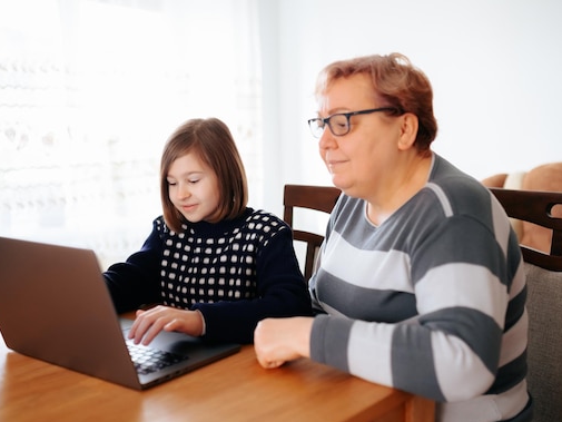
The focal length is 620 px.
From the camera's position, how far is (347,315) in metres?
1.15

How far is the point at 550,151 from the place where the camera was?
2.86 m

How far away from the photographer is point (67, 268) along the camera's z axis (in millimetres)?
847

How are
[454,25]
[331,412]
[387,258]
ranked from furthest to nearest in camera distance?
1. [454,25]
2. [387,258]
3. [331,412]

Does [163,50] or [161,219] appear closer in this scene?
[161,219]

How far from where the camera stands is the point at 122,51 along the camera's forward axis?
117 inches

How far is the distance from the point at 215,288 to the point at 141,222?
183 centimetres

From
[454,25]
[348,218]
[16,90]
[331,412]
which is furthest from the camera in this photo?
[454,25]

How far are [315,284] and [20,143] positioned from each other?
1789 millimetres

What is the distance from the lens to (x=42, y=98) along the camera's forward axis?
8.61 ft

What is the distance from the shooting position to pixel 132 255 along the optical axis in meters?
1.46

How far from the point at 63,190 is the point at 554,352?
7.14ft

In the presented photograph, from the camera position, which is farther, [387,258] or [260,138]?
[260,138]

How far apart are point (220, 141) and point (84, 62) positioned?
1.68 meters

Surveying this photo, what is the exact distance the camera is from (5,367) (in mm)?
1005

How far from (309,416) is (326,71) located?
62 centimetres

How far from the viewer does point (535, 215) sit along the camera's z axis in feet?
4.16

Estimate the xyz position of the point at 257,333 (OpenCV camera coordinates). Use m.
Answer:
(-0.04, 0.20, 0.99)

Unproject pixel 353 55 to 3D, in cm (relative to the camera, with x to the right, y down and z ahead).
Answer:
(41, -88, 353)

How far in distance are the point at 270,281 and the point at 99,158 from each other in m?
1.86

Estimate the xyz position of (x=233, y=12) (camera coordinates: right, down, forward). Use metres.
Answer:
(-0.27, -1.12, 3.50)

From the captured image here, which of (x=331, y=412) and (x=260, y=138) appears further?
(x=260, y=138)

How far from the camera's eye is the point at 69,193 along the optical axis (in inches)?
109
